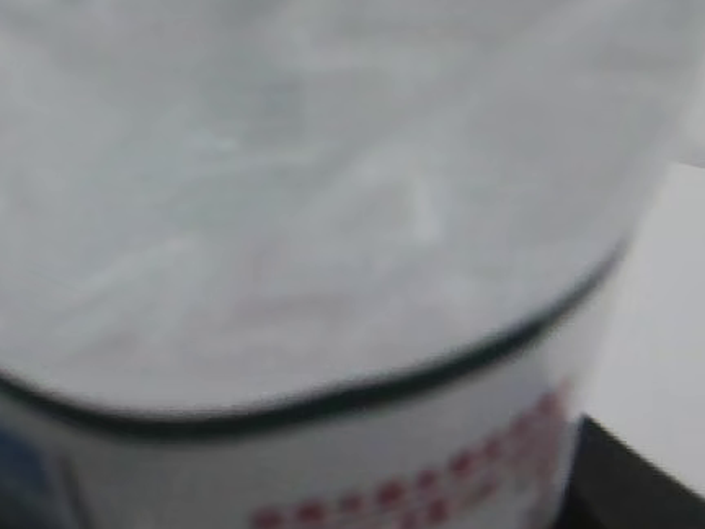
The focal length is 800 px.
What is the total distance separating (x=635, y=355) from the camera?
32.5 cm

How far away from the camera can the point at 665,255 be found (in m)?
0.38

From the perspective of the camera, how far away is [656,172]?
16.16 inches

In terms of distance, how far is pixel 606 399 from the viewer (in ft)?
1.00

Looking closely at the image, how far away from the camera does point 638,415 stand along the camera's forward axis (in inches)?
11.85

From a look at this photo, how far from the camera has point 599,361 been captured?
12.61 inches

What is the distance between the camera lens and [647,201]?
40.8cm

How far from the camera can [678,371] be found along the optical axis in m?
0.32

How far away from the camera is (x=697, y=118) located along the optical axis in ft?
1.44
